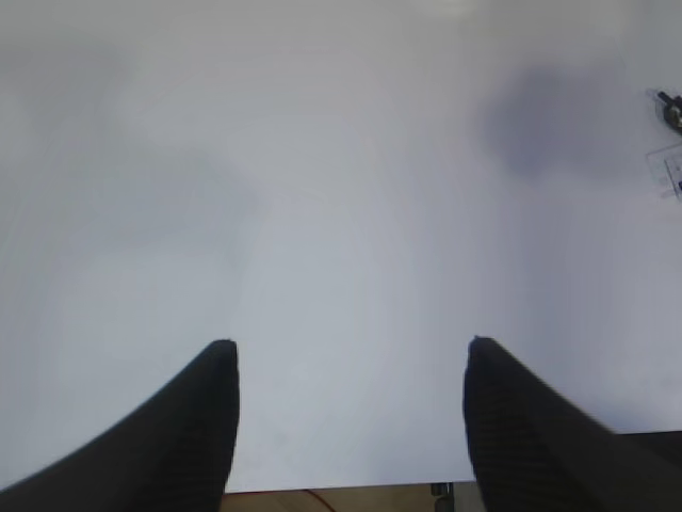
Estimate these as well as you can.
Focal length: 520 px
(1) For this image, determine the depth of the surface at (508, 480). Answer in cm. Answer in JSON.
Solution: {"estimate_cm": 9.4}
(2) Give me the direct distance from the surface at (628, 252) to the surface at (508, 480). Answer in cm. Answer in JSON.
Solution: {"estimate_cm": 29.0}
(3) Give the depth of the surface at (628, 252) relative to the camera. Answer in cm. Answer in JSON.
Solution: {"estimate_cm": 33.8}
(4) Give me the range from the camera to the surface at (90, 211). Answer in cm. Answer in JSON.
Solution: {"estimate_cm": 38.5}
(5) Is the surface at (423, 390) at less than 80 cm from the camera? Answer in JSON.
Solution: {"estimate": true}
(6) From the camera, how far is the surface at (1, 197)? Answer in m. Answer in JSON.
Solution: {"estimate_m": 0.394}
